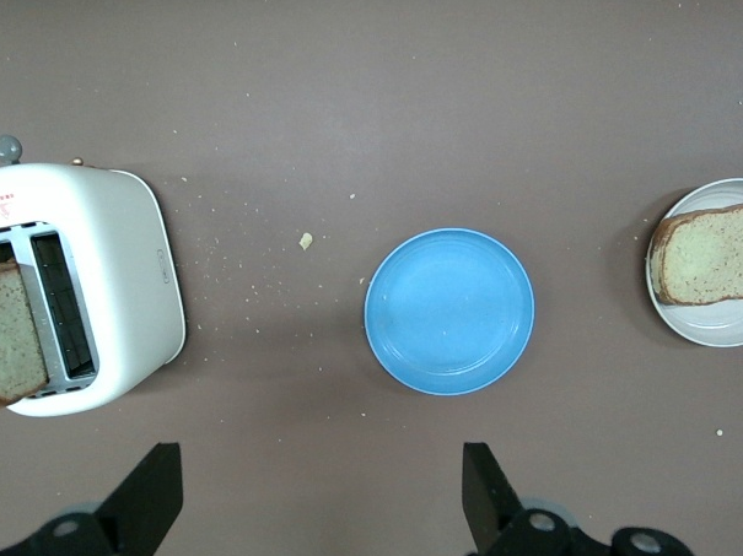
Which way the blue plate at <450, 313> moves to reach the tan bread slice at <1, 368>, left or right in the image: left.
the tan bread slice at <1, 368> is the destination; in depth from the camera, the blue plate at <450, 313> goes closer
The way the tan bread slice at <1, 368> must go, vertically in the frame, to land at the toaster at <84, 233> is up.
To be in the horizontal centre of the wrist-camera image, the toaster at <84, 233> would need to be nudged to the right.
